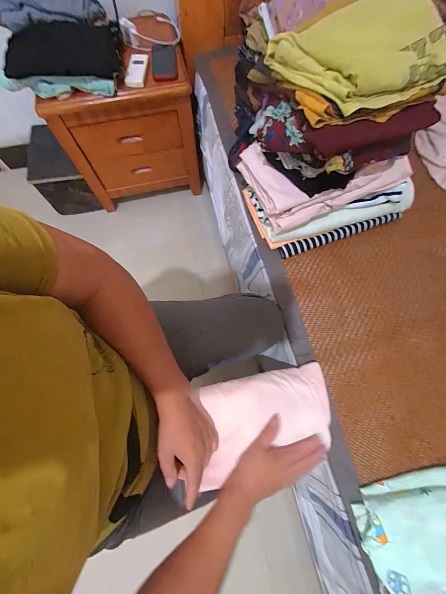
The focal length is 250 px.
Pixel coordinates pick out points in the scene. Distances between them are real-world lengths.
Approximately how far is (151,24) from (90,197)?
2.239 feet

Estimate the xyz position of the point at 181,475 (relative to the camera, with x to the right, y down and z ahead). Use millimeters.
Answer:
(-64, 275, 379)

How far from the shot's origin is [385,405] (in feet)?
1.60

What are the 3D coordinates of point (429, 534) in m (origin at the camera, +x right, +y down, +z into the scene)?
(0.329, 0.379, 0.393)

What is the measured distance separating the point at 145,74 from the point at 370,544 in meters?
1.28

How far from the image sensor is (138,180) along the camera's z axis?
3.574 ft

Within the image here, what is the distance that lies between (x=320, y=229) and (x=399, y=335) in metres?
0.29

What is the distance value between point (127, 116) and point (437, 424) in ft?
3.93

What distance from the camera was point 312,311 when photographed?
0.56 m

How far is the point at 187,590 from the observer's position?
0.821 ft

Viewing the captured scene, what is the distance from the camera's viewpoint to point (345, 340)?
20.99 inches

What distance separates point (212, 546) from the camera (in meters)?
0.28

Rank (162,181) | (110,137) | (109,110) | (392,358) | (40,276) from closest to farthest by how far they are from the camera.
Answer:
(40,276) → (392,358) → (109,110) → (110,137) → (162,181)

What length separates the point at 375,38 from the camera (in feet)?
1.18

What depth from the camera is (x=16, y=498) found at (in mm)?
158

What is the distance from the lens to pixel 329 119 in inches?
12.59

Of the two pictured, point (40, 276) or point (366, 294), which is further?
point (366, 294)

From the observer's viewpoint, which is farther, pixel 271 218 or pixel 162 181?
pixel 162 181

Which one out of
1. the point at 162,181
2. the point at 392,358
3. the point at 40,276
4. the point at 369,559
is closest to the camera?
the point at 40,276

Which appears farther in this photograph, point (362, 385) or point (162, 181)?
point (162, 181)

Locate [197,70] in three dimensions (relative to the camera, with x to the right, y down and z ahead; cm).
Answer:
(-8.8, -78.8, 85.8)

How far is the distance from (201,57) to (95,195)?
688 mm

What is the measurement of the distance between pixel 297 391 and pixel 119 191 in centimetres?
112.5
